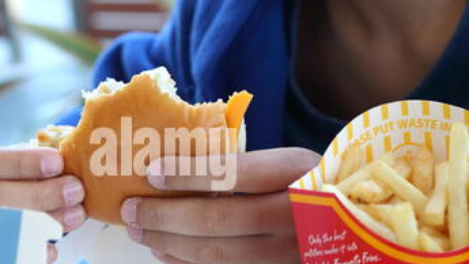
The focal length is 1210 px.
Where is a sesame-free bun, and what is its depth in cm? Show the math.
Location: (143, 112)
Opposite edges: (64, 169), (244, 93)
Span in the image = sqrt((244 - 64)**2 + (169 - 93)**2) = 195 px
True span ~ 9.5 cm
Distance = focal length * true span / span in the image = 1210 * 9.5 / 195 = 58.9 cm
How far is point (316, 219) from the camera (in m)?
0.52
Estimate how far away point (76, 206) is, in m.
0.61
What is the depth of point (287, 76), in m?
0.79
